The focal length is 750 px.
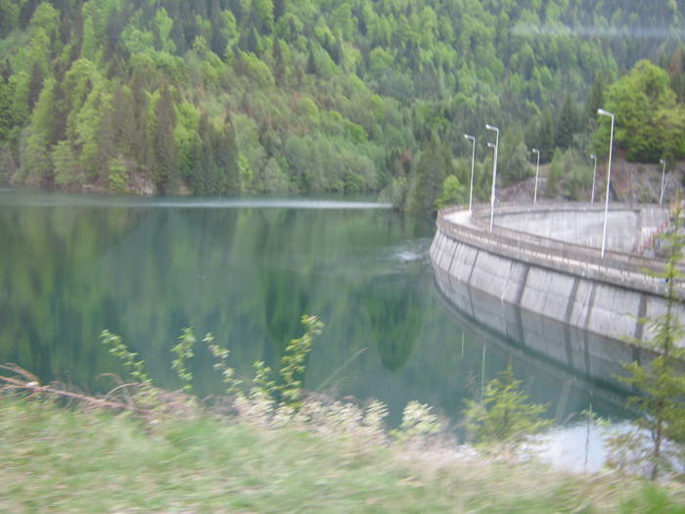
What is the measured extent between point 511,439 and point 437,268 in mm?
40969

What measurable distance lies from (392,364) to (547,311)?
10.2 meters

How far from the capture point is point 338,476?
21.3 ft

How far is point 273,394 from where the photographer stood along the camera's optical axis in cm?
2006

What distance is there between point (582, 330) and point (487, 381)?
794 cm

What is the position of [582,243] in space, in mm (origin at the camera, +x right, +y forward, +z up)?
(23141, 72062, 1320)

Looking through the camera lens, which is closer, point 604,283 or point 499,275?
point 604,283

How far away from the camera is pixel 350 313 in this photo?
3675 centimetres

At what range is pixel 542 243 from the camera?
45.5 meters

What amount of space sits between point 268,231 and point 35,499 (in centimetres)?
6432

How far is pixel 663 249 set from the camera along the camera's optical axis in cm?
1923

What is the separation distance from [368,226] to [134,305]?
4425 cm

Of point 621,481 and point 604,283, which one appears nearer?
point 621,481

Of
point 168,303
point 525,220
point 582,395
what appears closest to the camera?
point 582,395

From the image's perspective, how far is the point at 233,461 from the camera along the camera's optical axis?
268 inches

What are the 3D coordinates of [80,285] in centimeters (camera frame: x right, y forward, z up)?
(-1401, 4003, -152)

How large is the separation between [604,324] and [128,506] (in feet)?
90.5

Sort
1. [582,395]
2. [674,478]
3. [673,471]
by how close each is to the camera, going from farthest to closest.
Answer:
[582,395], [673,471], [674,478]

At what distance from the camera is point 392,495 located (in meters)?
6.16

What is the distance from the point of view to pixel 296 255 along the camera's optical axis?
2162 inches

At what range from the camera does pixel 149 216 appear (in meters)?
79.3

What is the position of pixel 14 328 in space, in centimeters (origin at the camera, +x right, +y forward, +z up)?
(-1340, 3053, -292)

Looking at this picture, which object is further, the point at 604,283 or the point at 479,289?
the point at 479,289
